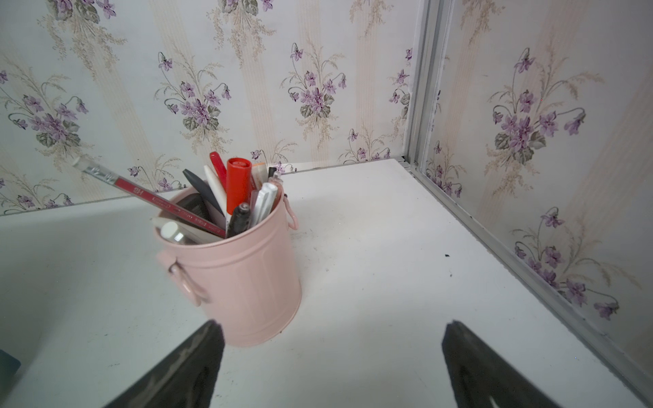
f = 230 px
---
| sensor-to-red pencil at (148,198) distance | 5.9 in |
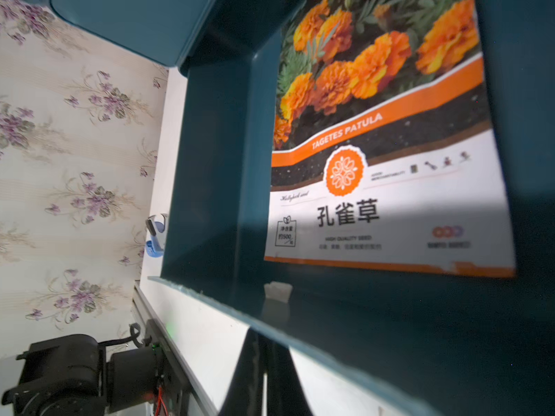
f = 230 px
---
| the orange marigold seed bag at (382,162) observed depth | 4.2 in |
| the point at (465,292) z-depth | 3.3 in |
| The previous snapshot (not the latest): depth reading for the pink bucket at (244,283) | 6.6 in |
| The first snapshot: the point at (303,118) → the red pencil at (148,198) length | 14.3 in |
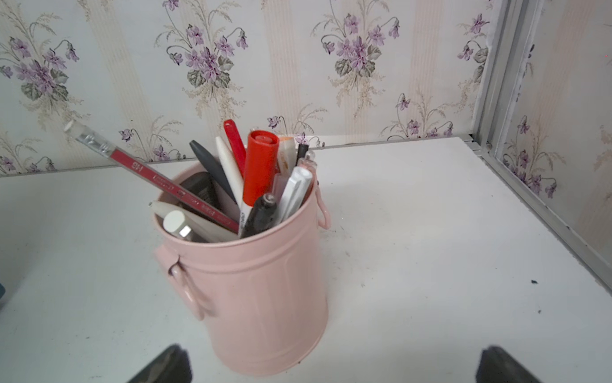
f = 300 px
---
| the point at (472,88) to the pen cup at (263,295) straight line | 18.4 in |
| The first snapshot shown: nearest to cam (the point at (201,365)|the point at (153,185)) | the point at (201,365) |
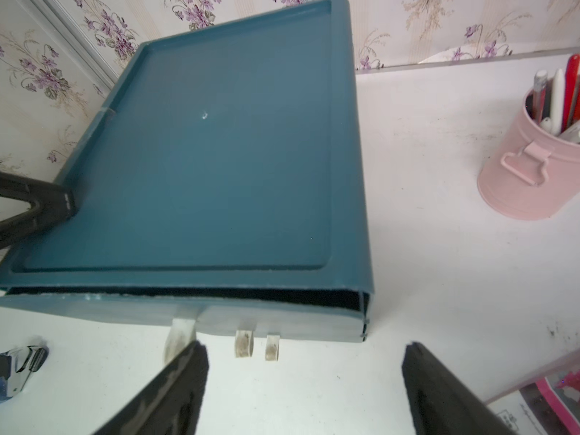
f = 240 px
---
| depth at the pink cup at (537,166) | 8.9 in |
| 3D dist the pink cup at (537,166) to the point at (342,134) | 9.3 in |
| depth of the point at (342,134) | 4.7 in |
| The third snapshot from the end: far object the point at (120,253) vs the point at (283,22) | the point at (120,253) |
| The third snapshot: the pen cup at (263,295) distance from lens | 6.6 in |
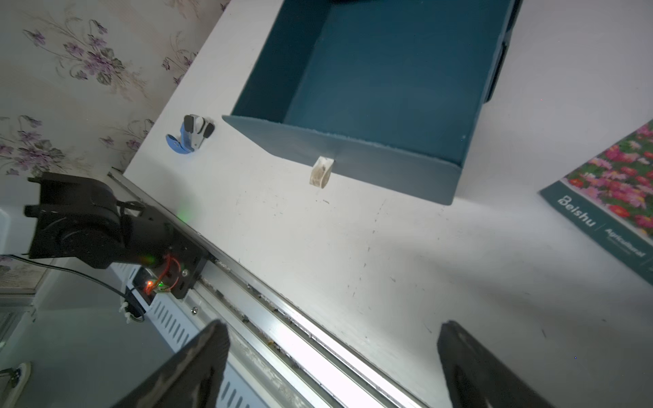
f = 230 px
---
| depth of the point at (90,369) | 13.6 in |
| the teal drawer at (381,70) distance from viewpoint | 8.4 in |
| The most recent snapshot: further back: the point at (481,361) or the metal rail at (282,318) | the metal rail at (282,318) |
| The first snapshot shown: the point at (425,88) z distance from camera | 18.2 in |
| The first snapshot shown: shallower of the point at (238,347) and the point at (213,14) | the point at (238,347) |
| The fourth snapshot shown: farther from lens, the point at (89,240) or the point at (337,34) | the point at (337,34) |
